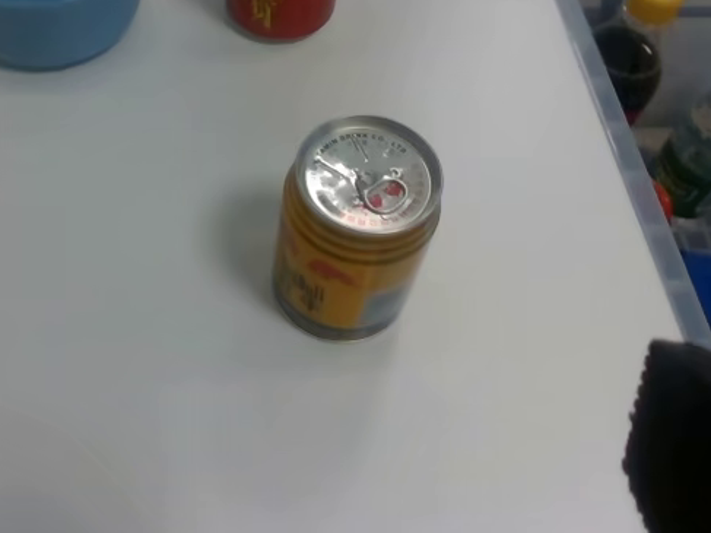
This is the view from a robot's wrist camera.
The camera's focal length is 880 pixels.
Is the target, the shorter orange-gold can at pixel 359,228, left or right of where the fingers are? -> right
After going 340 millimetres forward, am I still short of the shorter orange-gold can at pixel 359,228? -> no
